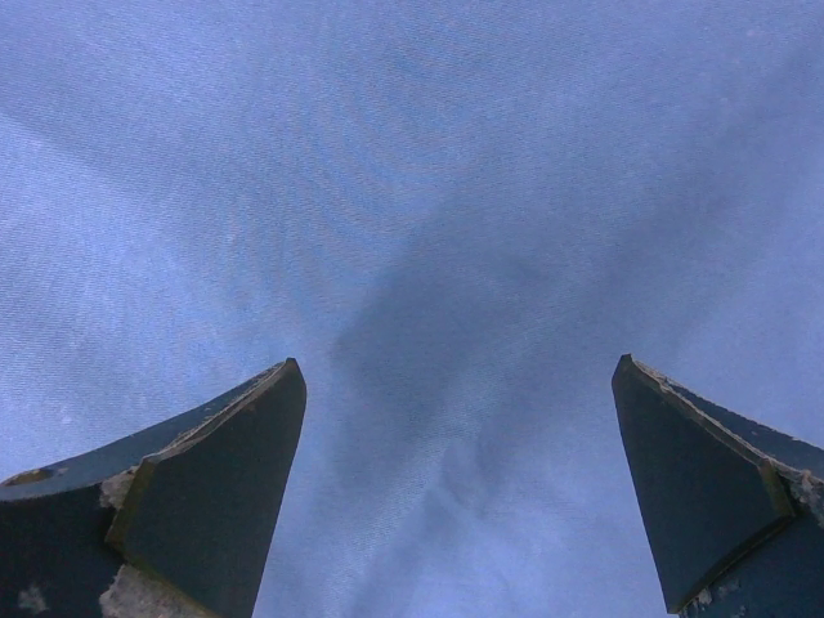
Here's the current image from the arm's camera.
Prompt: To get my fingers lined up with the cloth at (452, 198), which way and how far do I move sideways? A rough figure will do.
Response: Left by 2 mm

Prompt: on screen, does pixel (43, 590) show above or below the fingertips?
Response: Below

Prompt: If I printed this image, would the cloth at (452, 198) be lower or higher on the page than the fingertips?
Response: Higher

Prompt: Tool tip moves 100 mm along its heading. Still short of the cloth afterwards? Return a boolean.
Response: False

